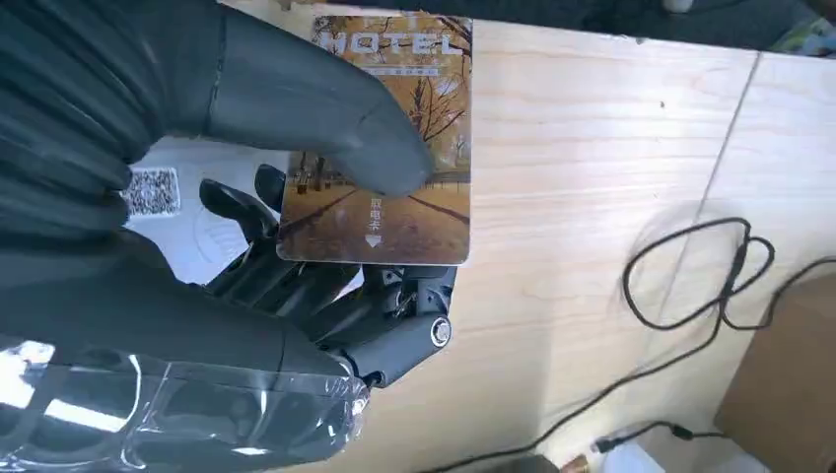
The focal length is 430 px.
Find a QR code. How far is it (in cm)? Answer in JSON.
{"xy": [153, 193], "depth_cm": 23.4}
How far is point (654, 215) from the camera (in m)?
0.350
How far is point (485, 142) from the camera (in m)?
0.262
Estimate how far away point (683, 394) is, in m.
0.535
